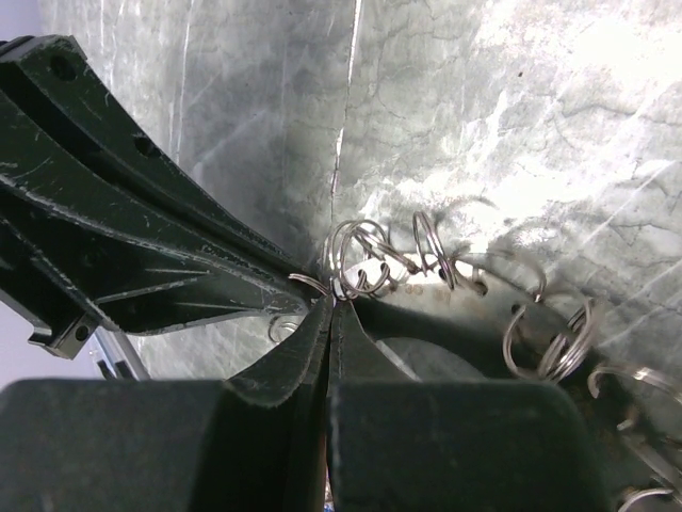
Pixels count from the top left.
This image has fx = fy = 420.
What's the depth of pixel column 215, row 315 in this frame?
~166 mm
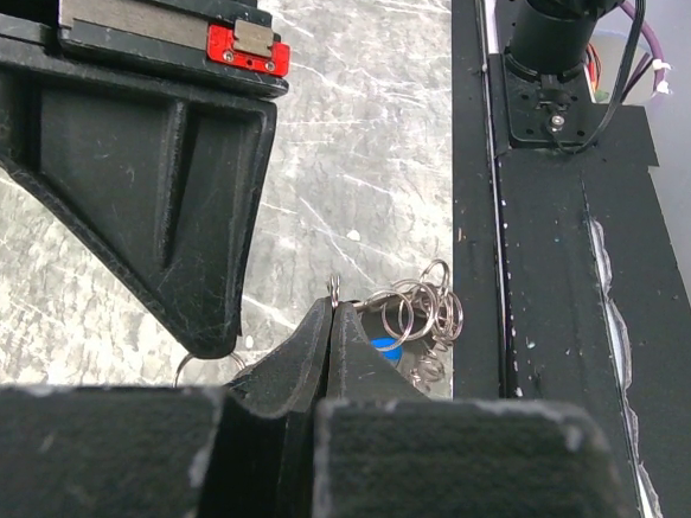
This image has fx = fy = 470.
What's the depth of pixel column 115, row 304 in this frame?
~331 mm
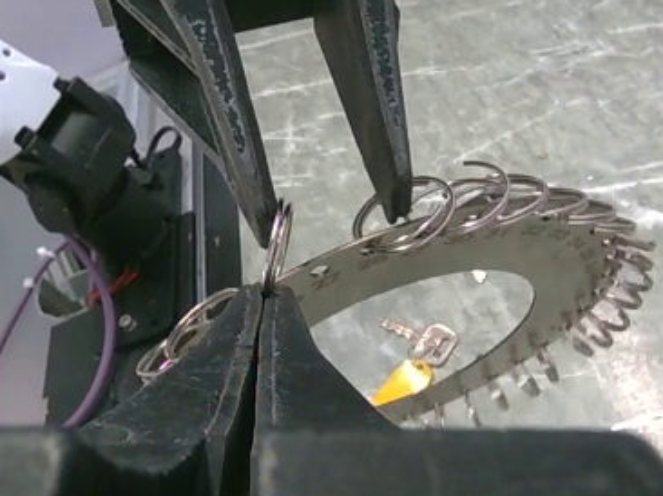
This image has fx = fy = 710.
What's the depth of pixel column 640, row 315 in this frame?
~389 mm
